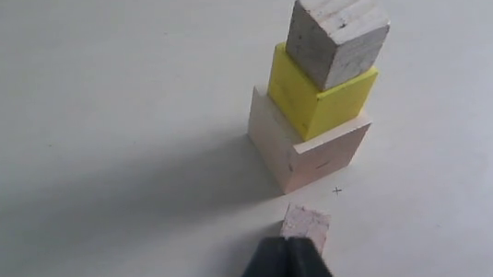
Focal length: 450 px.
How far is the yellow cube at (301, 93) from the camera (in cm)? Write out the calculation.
Real size ~ 8.0 cm
Opposite edges: (269, 85), (360, 109)
Size in pixels = sqrt((360 - 269)**2 + (109 - 85)**2) = 94 px
Depth = focal length * real size / size in pixels = 450 * 8.0 / 94 = 38.3 cm
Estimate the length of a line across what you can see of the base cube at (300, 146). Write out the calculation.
Real size ~ 10.6 cm
Opposite edges: (249, 133), (351, 159)
Size in pixels = sqrt((351 - 249)**2 + (159 - 133)**2) = 105 px
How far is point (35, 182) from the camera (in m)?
0.415
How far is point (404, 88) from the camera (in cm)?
53.8
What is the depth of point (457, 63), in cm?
57.3
